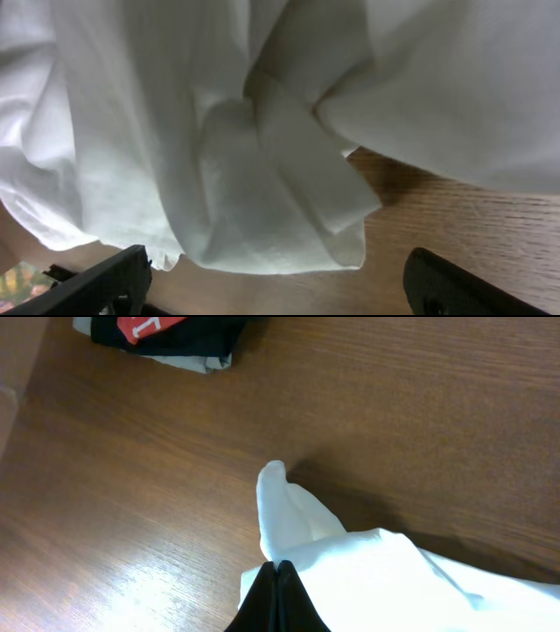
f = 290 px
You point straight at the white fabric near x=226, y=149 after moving 16 mm to the left and 36 mm up.
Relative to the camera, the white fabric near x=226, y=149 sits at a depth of 89 mm.
